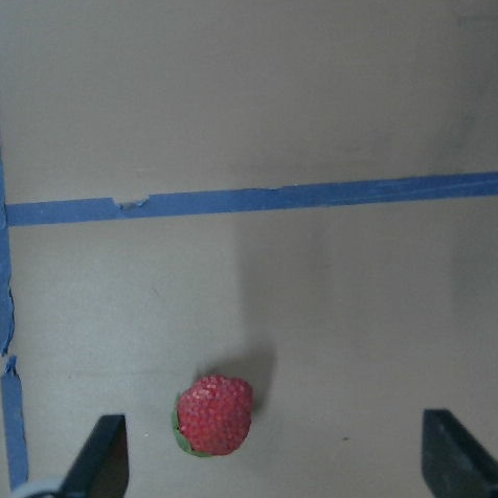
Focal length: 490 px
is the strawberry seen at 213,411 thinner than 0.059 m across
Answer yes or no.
yes
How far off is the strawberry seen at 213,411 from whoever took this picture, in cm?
19 cm
